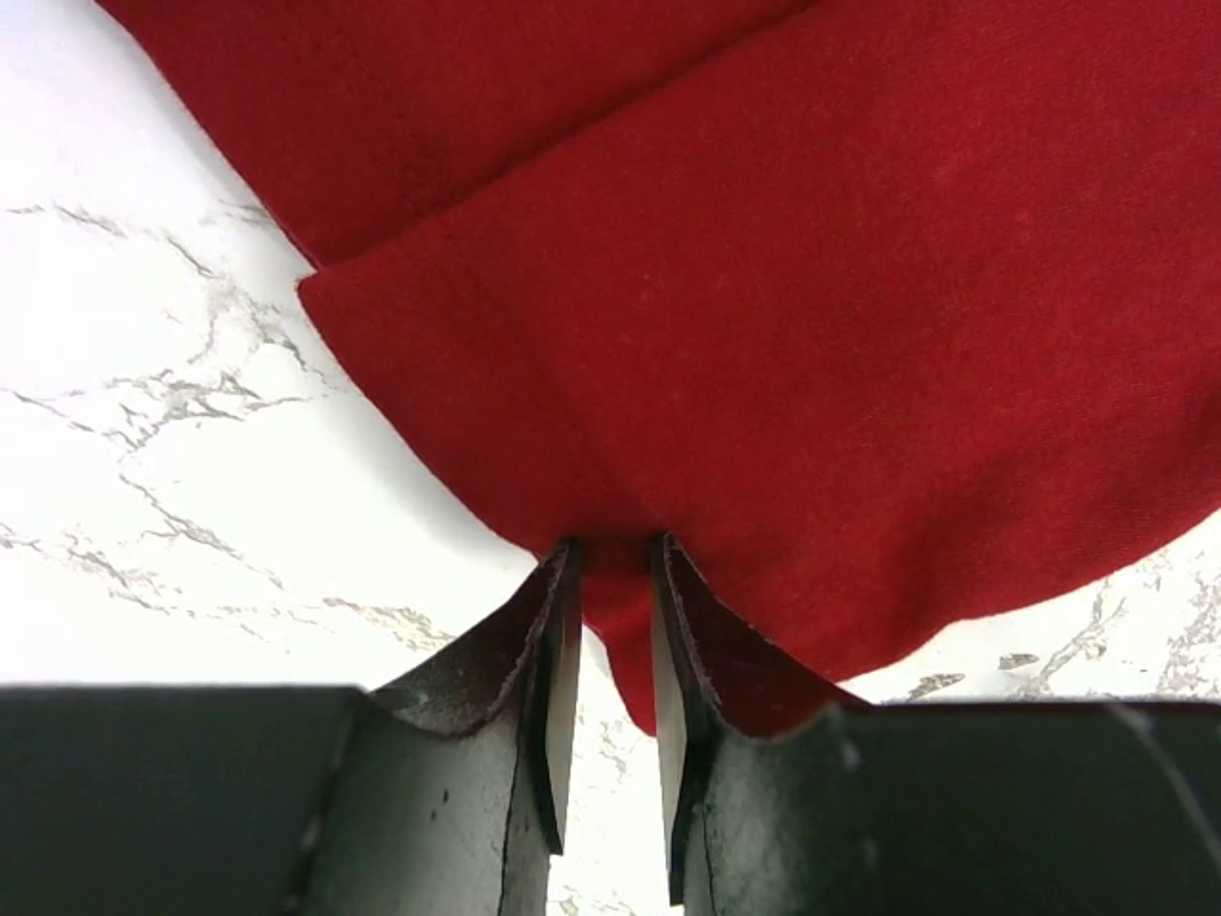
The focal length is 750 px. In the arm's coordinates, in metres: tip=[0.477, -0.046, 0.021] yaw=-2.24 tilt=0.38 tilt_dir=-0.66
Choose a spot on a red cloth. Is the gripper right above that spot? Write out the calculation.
Red cloth: at (832, 291)
Spot straight below the gripper: (612, 553)
Gap right in the picture: about 0.037 m
Gap up in the picture: about 0.053 m
Picture right, in the arm's axes = (cos(yaw), sin(yaw)) = (cos(-2.24), sin(-2.24)) = (-0.620, -0.784)
Picture up, in the arm's axes = (-sin(yaw), cos(yaw)) = (0.784, -0.620)
Move = gap right * picture right + gap up * picture up = 0.037 * (-0.620, -0.784) + 0.053 * (0.784, -0.620) = (0.019, -0.062) m
Target = tip + move = (0.477, -0.046) + (0.019, -0.062) = (0.496, -0.108) m
Length of the move = sqrt(0.019^2 + (-0.062)^2) = 0.065 m
Lined up (within 0.02 m)? 0.065 >= 0.02, so no
